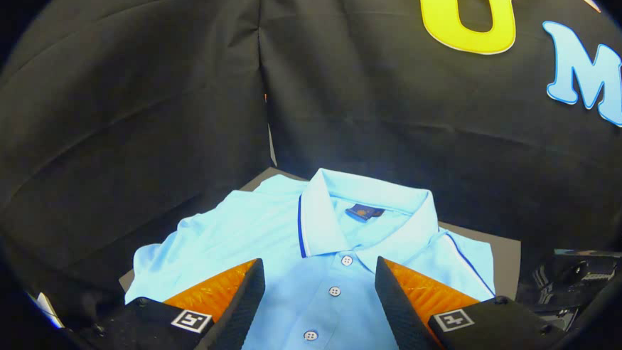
Of the spot at pixel (346, 154) and the spot at pixel (274, 295), the one farther from the camera is the spot at pixel (346, 154).
From the viewpoint of this photo, the spot at pixel (220, 57) is 549 millimeters away.
The distance from the camera to the spot at pixel (330, 25) is 544 millimeters.
The range from the camera to the spot at pixel (215, 311) is 82 millimeters.
The estimated depth of the spot at pixel (149, 232) from the camera is 589 millimeters.
